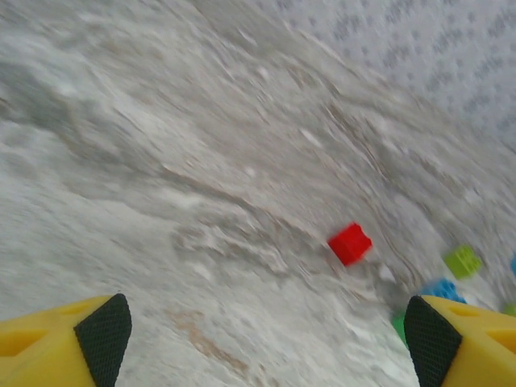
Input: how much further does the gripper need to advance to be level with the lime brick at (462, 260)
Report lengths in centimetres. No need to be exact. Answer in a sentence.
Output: Measured along the approach axis, the fingertips are short of the lime brick at (462, 260) by 24 cm.
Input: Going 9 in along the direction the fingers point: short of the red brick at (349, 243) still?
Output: no
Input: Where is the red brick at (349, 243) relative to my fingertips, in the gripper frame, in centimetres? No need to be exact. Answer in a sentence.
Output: In the tool frame, the offset from the fingertips to the red brick at (349, 243) is 8 cm right, 10 cm down and 19 cm forward.
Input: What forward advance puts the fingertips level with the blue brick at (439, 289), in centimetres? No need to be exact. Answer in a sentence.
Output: Along the gripper's pointing direction, the blue brick at (439, 289) lies ahead of the fingertips by 14 cm.
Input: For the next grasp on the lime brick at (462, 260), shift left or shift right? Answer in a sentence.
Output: For alignment with the lime brick at (462, 260), the direction of travel is right.
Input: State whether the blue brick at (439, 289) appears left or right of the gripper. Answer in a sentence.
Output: The blue brick at (439, 289) lies to the gripper's right.
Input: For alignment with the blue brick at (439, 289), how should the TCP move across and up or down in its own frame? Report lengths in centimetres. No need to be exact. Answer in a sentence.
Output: The sideways and vertical offset from the gripper's axis to the blue brick at (439, 289) is 15 cm right and 11 cm down.
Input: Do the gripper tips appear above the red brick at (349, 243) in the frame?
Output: No.
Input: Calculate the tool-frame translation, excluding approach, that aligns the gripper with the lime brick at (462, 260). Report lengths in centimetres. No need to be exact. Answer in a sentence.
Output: Aligning the claw with the lime brick at (462, 260) in the tool frame takes 24 cm right and 16 cm down.
